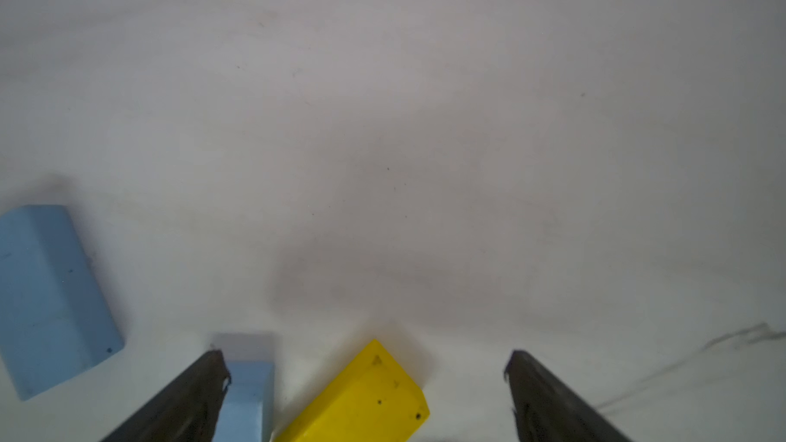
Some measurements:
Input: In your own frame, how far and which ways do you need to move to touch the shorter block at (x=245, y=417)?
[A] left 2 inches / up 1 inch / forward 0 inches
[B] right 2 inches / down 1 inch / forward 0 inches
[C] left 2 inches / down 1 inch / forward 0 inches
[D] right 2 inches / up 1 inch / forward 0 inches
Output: C
